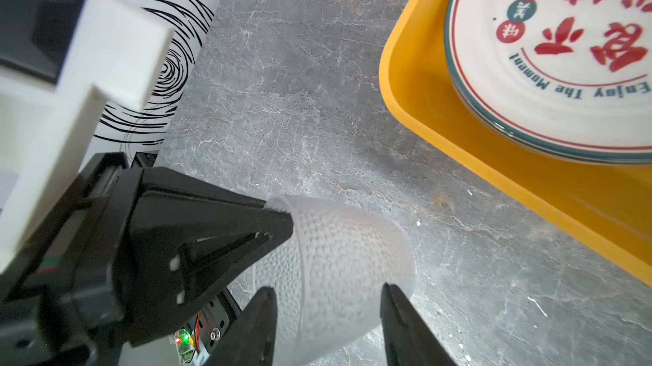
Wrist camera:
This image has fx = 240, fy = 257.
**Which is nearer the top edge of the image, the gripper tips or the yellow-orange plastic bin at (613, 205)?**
The yellow-orange plastic bin at (613, 205)

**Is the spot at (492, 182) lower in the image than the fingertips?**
No

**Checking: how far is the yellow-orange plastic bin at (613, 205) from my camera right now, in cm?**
17.0 centimeters

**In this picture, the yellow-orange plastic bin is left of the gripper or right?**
Right

